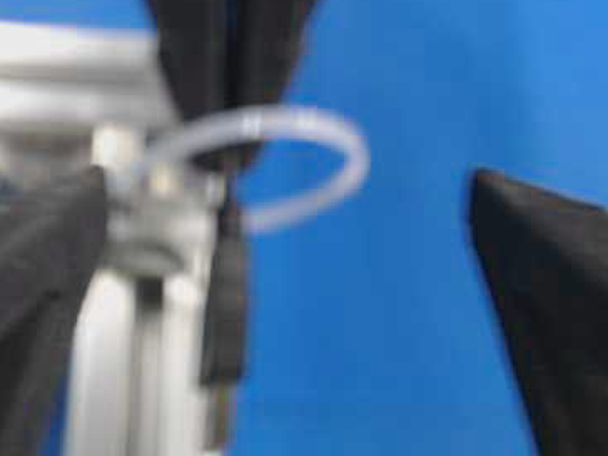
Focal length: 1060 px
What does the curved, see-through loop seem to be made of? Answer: It looks like clear or whitish flexible plastic tubing.
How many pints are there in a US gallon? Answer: Eight pints
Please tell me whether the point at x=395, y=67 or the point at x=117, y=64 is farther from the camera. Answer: the point at x=395, y=67
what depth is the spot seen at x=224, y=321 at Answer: 192 mm
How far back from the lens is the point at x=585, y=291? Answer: 108 mm
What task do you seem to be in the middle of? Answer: I seem to be lining up my gripper to work on a pale fixture with a thin tube, though the blur makes the exact task unclear.
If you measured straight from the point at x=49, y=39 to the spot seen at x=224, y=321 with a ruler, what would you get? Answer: 102 mm
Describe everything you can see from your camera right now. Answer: The view is quite blurry, with a plain blue background filling much of the right side. On the left is a silvery-white structure with dark parts at the top and middle, and a pale translucent loop curves out from it. Dark shapes at the left and right edges are probably my gripper's fingers.
